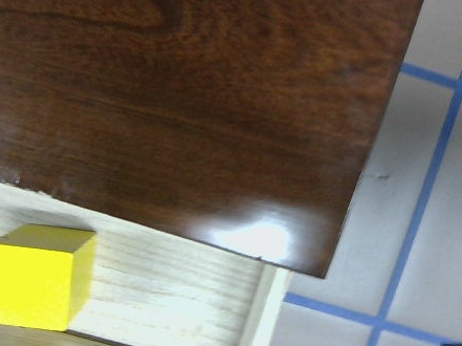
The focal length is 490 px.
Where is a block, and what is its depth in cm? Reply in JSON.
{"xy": [39, 264], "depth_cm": 28.6}
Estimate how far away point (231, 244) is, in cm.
25.1
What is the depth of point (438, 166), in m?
0.470
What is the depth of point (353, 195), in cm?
25.2
